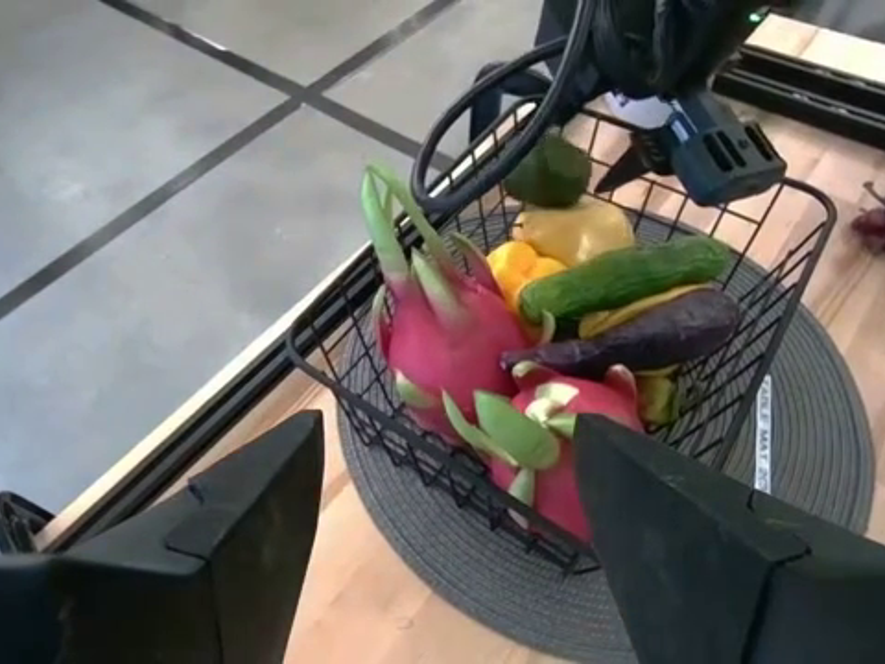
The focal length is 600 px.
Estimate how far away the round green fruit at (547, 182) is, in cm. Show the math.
True size ≈ 5.2 cm
Edges: (529, 203), (578, 148)
Apparent size = √((578 - 529)² + (203 - 148)²) = 74 px
Depth = focal length × true size / apparent size = 600 × 5.2 / 74 = 42.2 cm
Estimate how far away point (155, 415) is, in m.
1.40
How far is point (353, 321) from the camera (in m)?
0.47
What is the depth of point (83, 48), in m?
2.38
